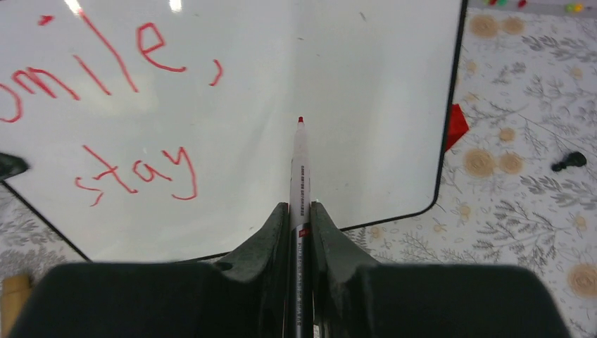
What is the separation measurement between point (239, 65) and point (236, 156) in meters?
0.09

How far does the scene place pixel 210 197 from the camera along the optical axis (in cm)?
31.5

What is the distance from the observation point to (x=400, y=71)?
252 millimetres

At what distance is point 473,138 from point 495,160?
0.04m

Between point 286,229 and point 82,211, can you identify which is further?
point 82,211

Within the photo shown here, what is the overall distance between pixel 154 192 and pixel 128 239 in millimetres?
83

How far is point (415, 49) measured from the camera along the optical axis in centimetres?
24.1

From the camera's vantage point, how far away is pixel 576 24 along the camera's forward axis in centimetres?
42.3

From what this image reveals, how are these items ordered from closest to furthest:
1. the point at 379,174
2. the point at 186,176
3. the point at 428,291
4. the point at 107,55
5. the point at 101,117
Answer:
the point at 428,291 → the point at 107,55 → the point at 101,117 → the point at 186,176 → the point at 379,174

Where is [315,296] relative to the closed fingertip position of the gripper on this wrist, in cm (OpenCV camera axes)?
(0.5, 2.0, -5.4)

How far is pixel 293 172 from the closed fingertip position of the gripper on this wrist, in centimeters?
2.0

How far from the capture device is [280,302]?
0.276ft

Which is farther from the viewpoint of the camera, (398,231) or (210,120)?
(398,231)

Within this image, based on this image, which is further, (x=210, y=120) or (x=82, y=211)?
(x=82, y=211)

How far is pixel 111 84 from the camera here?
0.757 feet

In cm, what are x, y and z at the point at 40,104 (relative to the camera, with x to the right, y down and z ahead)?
(-20.3, -5.3, 23.4)

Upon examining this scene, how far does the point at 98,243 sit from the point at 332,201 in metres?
0.27

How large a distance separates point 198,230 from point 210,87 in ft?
0.57

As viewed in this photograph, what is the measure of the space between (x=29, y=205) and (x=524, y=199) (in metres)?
0.56

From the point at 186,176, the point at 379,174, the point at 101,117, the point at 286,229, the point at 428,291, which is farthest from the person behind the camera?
the point at 379,174

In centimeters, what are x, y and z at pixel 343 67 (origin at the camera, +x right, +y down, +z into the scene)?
(3.4, -8.5, 24.4)

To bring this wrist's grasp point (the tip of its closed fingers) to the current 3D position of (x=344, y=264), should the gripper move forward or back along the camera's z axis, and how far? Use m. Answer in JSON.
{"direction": "back", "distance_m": 0.073}

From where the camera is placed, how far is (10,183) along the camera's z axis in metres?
0.28

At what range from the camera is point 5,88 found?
0.738ft

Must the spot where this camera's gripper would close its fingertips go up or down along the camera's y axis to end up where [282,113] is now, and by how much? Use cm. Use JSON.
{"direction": "up", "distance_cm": 6.9}

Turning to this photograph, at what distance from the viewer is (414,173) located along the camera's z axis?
0.33 metres

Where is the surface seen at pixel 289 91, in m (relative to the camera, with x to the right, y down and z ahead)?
(-0.010, -0.067, 0.252)
